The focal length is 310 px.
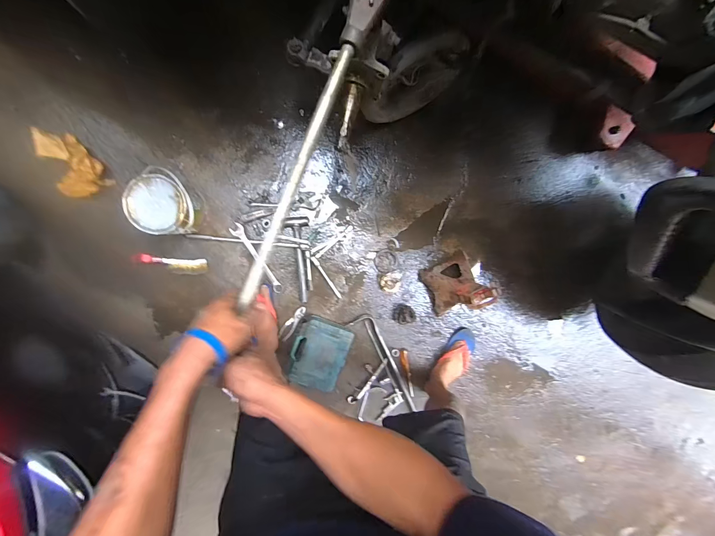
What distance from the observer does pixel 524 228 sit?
122.0cm

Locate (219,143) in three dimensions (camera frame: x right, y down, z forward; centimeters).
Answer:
(-46.0, -41.4, 103.7)

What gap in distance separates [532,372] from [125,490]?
1327 mm

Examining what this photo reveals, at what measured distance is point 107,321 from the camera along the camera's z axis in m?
0.994

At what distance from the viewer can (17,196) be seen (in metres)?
0.981

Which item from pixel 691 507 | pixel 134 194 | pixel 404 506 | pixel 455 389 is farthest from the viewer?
pixel 691 507

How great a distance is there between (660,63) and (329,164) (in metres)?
0.830

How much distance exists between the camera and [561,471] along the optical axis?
1289 millimetres

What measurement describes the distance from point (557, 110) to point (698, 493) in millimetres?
1771

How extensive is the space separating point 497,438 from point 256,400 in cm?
121.5

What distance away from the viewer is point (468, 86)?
3.393 feet

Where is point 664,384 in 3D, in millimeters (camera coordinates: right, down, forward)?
(1210, 458, 1230)

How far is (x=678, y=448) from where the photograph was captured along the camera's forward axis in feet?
4.346

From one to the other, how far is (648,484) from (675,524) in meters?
0.275

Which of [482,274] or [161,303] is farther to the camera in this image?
[482,274]

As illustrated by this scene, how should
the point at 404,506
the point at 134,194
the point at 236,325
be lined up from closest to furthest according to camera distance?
the point at 404,506
the point at 236,325
the point at 134,194

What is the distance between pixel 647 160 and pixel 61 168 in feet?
6.677

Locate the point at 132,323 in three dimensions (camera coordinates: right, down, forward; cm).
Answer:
(-73.9, 18.3, 102.5)

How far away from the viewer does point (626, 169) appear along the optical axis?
46.84 inches

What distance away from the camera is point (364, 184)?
1.103 m

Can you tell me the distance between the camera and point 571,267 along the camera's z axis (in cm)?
123.8

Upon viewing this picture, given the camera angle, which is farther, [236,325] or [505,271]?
[505,271]

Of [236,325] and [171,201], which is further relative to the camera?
[171,201]
